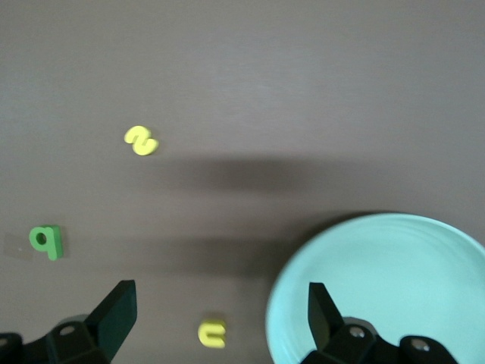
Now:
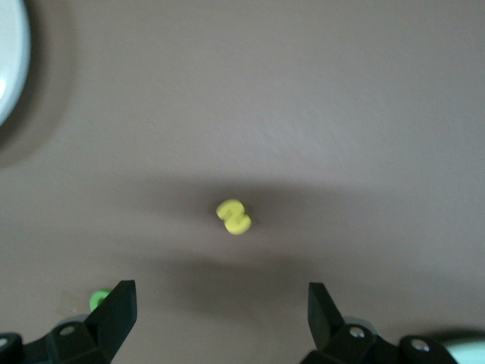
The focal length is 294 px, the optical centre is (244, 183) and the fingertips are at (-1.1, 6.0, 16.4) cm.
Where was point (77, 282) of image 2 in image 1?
[16, 223]
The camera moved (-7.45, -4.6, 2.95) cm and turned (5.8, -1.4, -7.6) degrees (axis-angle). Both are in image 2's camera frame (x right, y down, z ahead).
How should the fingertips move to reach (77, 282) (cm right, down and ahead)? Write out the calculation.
Match in image 1: (16, 223)
Lens distortion: small
With the camera's turn undone = (16, 223) rotated by (-5.8, 1.4, 7.6) degrees = (19, 223)
Shift in y = 223 − 282 = -59 px
Pixels from centre = 223 − 183 = 40 px
Depth = (focal length × move down − pixels from centre × move ahead) ÷ shift = (294 × (-4.6) − 40 × 2.95) ÷ (-59) = (-1352.4 − 118) ÷ (-59) = -1470.4 ÷ (-59) = 24.9 cm
Right of the camera ≈ -14.3 cm
Down from the camera ≈ 8.5 cm
Offset = (right, down, depth) − fingertips = (-14.3, 8.5, 24.9) − (-1.1, 6.0, 16.4) = (-13.2, 2.5, 8.5) cm
Would the fingertips close on that exact spot? no
